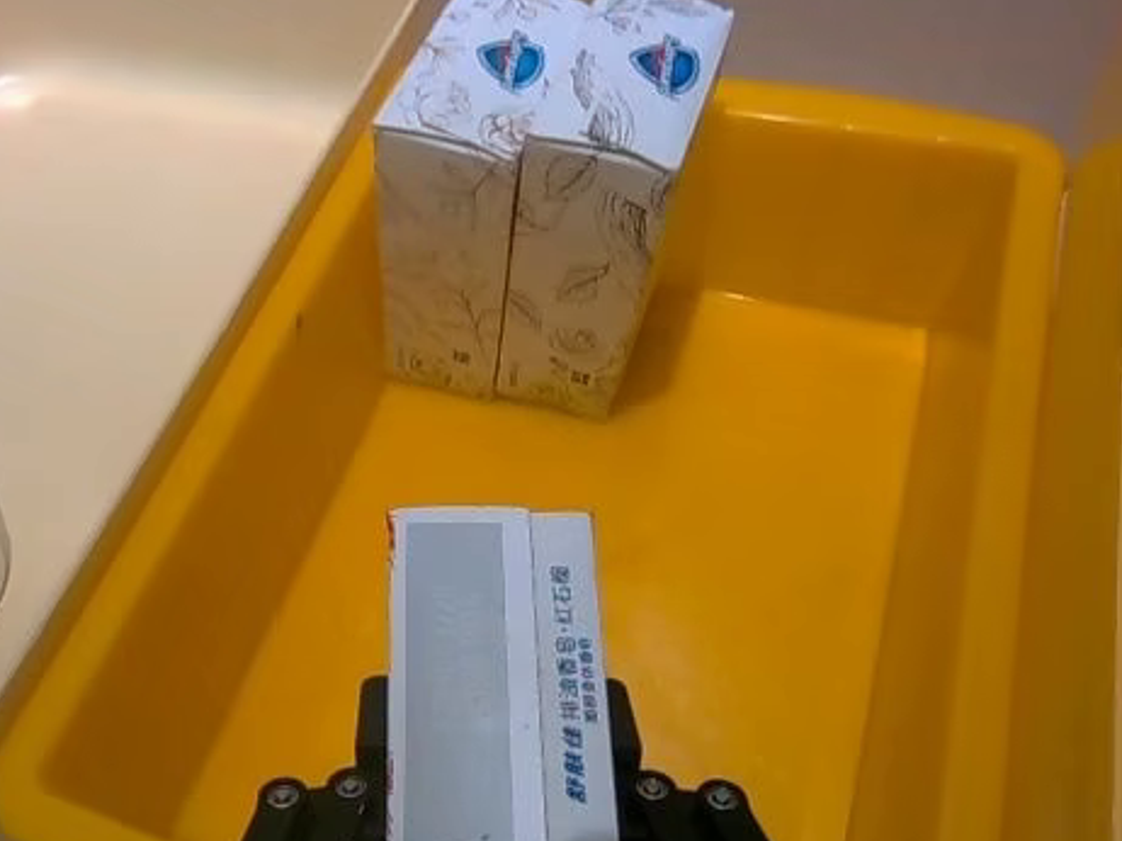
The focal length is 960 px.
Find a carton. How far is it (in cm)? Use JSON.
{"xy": [608, 144], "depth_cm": 20.7}
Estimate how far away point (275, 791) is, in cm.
14.8
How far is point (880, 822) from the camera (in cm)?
20.3
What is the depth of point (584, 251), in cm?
23.3
